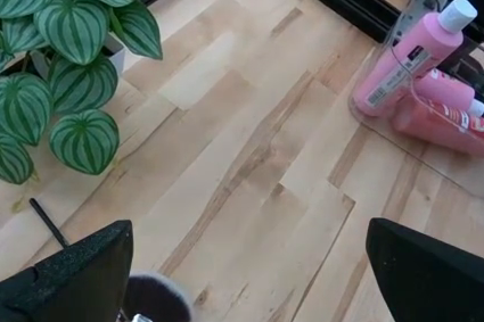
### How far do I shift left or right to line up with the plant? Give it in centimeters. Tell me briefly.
Maybe 14.1 centimeters to the left.

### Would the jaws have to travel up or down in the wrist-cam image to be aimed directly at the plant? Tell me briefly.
In the picture, up.

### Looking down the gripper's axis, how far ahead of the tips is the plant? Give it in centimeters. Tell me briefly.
20.8 centimeters or so.

